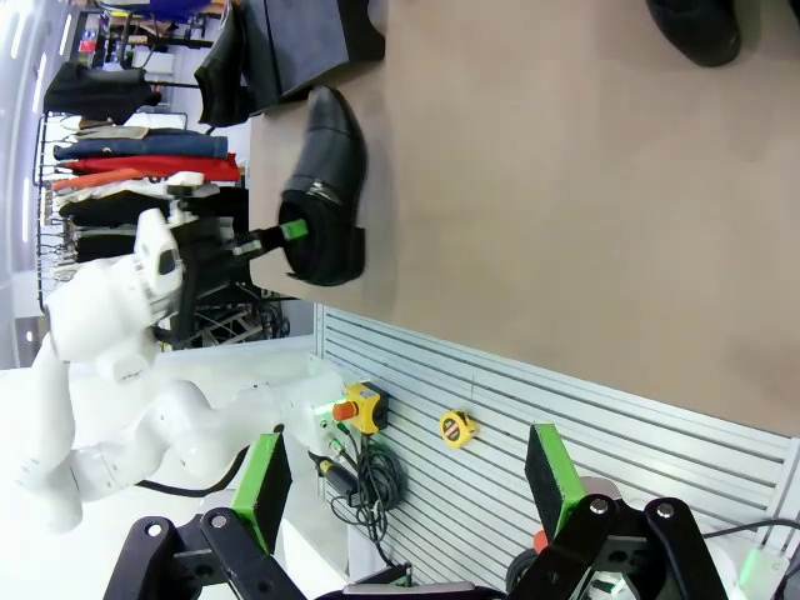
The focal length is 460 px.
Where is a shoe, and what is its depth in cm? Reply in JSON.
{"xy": [320, 194], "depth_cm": 55.4}
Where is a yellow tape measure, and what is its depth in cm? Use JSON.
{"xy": [456, 428], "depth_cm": 71.6}
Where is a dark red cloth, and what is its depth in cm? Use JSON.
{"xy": [215, 169], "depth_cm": 177.4}
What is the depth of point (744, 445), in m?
0.377
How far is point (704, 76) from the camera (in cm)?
27.4
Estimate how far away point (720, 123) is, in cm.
27.3
